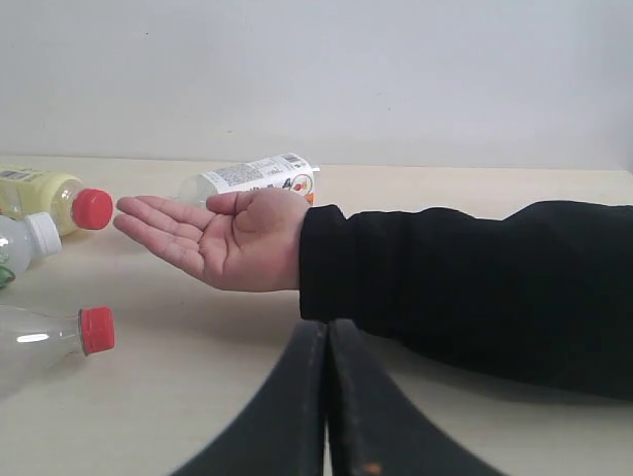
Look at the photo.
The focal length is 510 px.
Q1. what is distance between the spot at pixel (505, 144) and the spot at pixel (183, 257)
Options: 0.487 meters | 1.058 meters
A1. 0.487 meters

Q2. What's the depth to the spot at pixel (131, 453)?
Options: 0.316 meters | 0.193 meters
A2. 0.316 meters

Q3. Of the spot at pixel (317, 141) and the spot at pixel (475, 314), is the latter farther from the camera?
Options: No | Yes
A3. No

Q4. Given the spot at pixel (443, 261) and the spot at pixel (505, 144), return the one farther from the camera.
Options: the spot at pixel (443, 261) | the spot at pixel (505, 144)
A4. the spot at pixel (505, 144)

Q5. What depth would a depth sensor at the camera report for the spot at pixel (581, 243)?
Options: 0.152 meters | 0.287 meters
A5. 0.287 meters

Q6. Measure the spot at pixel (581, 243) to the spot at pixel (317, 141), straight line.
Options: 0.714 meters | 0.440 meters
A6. 0.440 meters

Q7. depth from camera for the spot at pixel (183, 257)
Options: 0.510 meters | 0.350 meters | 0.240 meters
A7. 0.350 meters

